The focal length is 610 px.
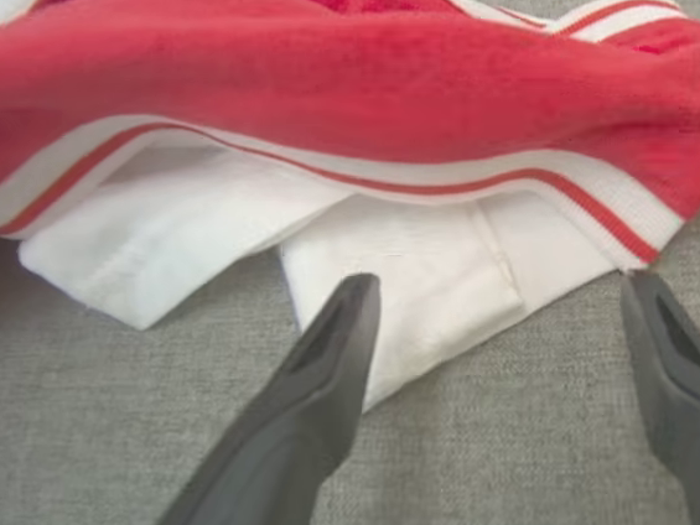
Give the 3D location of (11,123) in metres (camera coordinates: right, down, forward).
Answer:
(-0.065, -0.027, 0.140)

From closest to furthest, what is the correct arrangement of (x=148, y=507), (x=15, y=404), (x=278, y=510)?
(x=278, y=510) → (x=148, y=507) → (x=15, y=404)

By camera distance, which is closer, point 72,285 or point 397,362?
point 397,362

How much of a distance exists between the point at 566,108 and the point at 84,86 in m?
0.09

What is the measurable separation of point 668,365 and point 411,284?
0.210ft

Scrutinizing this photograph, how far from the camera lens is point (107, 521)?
14.1 centimetres

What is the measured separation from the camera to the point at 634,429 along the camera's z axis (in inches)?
4.12

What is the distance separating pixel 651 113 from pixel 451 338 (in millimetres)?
61

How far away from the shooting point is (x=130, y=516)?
0.457 ft

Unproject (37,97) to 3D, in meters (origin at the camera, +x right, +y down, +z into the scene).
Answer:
(-0.057, -0.031, 0.133)

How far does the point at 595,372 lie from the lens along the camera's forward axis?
4.46 inches

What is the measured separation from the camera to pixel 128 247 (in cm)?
15.1

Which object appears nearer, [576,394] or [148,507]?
[576,394]

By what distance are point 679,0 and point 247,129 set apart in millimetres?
129

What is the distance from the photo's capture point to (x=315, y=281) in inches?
5.60

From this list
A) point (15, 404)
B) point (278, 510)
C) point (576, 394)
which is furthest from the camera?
point (15, 404)

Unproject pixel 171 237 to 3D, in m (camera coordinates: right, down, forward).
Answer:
(-0.037, -0.006, 0.148)

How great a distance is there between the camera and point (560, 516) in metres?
0.10

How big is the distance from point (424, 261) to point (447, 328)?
0.65 inches

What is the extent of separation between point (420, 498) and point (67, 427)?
8.7 centimetres

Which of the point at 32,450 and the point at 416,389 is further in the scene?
the point at 32,450

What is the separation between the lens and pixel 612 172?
0.380 ft

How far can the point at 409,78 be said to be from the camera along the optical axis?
0.11 m
